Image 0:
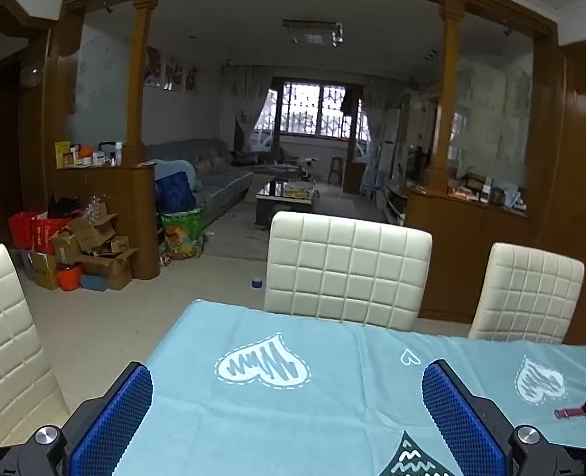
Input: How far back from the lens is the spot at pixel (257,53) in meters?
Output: 4.71 m
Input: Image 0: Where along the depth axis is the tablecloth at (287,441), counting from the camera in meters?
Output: 0.40 m
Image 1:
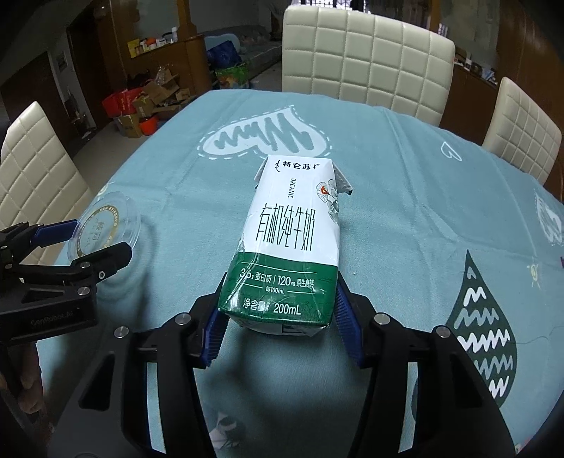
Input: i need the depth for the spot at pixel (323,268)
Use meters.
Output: 0.09 m
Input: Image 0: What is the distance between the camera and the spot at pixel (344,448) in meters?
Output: 0.39 m
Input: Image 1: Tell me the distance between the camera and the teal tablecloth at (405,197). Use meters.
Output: 0.20 m
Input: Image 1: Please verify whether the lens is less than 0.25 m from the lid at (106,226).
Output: yes
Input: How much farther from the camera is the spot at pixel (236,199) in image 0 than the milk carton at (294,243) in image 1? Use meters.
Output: 4.30 m
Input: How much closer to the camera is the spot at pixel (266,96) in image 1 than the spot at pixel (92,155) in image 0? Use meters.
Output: 1.79 m
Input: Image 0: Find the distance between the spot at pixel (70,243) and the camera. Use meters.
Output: 1.96 m
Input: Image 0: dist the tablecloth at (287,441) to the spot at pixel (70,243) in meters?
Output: 2.22 m
